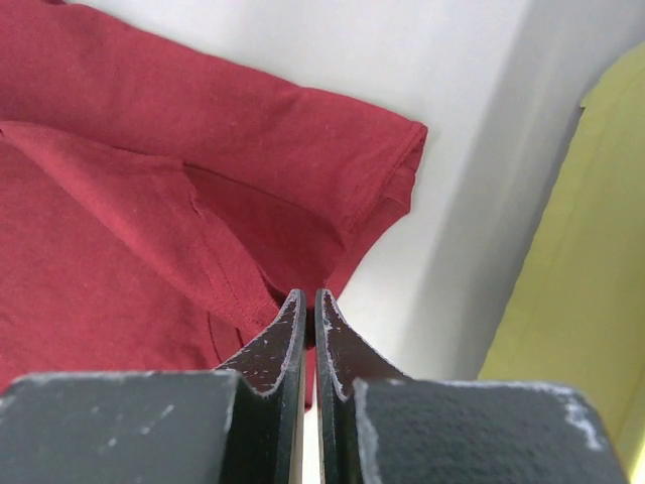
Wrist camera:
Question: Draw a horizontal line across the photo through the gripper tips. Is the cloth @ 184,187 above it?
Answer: Yes.

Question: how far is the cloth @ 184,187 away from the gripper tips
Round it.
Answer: 0.16 metres.

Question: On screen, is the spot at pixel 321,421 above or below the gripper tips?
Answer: Below.

